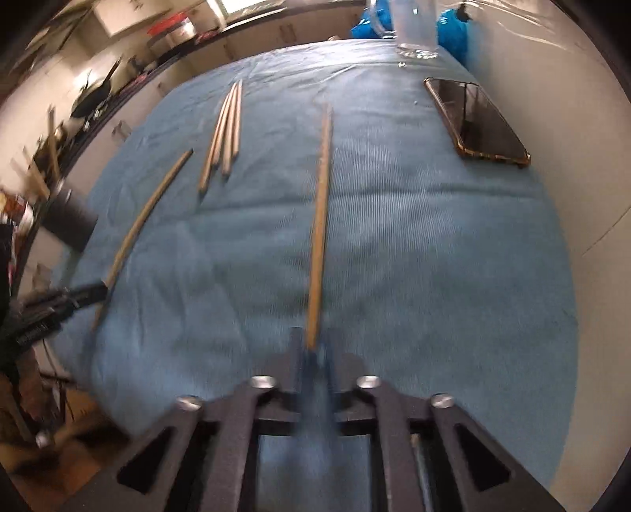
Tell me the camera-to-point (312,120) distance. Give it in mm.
210 millimetres
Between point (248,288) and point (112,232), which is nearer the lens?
Point (248,288)
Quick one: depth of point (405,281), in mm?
128 millimetres
